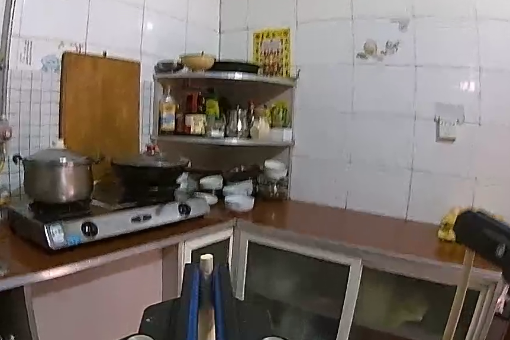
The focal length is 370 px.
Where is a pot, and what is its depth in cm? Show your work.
Position in the image: (55, 175)
Opposite edges: (57, 148), (57, 204)
Span in pixels = 204 - 148 = 56 px
True span ~ 17.6 cm
Distance from the camera = focal length * true span / span in pixels = 370 * 17.6 / 56 = 116.3 cm
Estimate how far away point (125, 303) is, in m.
1.200
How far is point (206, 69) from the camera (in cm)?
174.3
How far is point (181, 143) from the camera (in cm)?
194.9
